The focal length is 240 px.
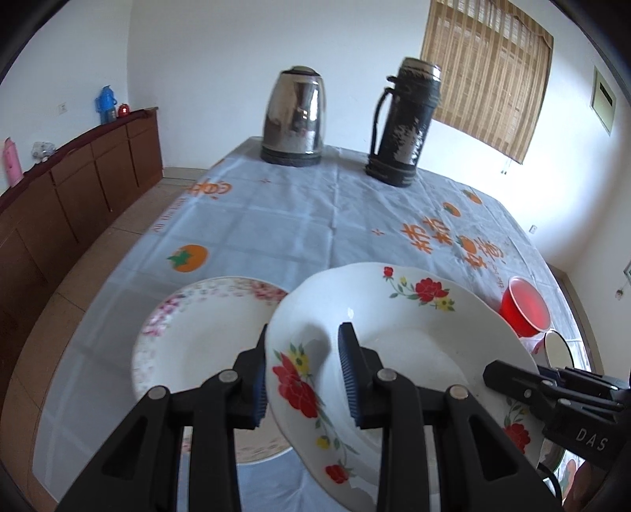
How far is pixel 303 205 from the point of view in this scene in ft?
1.368

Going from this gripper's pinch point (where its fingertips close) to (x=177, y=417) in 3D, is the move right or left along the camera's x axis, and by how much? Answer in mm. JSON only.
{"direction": "left", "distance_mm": 44}

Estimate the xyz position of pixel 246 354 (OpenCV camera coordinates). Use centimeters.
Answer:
(-2.6, 3.6, 9.4)

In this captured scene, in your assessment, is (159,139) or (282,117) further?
(159,139)

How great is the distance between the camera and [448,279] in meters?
0.336

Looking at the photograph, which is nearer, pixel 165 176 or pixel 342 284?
pixel 342 284

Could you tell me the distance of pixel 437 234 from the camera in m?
0.416

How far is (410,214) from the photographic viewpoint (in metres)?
0.453

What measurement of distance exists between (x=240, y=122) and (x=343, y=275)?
6.608 feet

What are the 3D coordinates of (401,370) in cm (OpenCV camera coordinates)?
(6.1, 6.6, 14.1)

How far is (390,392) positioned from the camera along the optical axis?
69 millimetres

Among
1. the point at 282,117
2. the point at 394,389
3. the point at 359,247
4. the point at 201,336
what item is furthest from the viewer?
the point at 282,117

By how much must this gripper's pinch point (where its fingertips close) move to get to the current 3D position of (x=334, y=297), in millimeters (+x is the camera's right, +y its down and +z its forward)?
(16, -17, 15)

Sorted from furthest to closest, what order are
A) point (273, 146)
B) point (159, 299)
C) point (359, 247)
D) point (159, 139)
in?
1. point (159, 139)
2. point (273, 146)
3. point (359, 247)
4. point (159, 299)

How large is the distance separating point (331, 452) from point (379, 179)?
22.93 inches

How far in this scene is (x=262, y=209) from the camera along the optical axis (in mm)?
392

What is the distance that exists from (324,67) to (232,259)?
5.631 ft

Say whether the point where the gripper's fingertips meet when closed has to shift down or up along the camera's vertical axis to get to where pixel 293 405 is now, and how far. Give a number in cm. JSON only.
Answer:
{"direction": "down", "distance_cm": 1.9}

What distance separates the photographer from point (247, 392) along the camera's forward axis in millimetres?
74

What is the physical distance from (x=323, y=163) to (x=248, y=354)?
58.0 centimetres

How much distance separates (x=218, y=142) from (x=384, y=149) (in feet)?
5.961

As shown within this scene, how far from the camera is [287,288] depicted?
0.283 meters

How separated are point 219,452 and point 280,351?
0.191 feet

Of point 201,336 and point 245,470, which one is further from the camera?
point 201,336

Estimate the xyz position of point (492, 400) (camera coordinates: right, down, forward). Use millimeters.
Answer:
(126, 90, 110)

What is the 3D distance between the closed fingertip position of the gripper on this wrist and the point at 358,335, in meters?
0.040

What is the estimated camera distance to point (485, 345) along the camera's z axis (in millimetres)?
138
